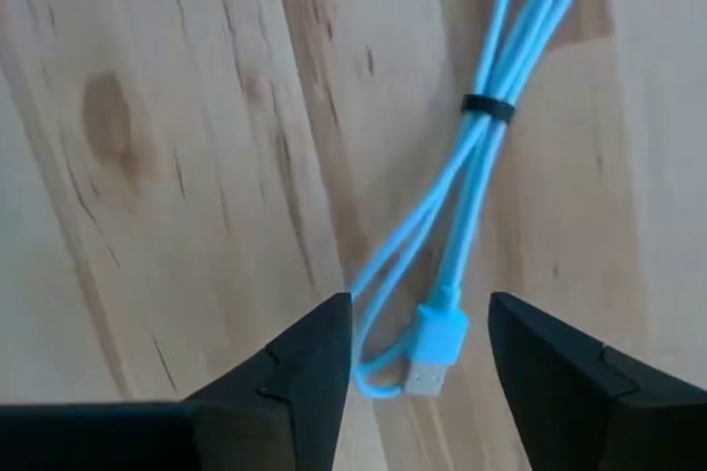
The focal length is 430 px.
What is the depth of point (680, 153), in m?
0.119
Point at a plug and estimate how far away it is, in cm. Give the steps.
Pixel: (435, 351)
Edge pixels: (411, 346), (457, 357)
Span in the image = sqrt((457 - 411)**2 + (357 - 346)**2) = 47 px
Physical span ~ 1.4 cm
Depth = focal length * physical span / span in the image = 430 * 1.4 / 47 = 12.8 cm
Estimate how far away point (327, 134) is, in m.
0.130
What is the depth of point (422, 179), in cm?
12.9
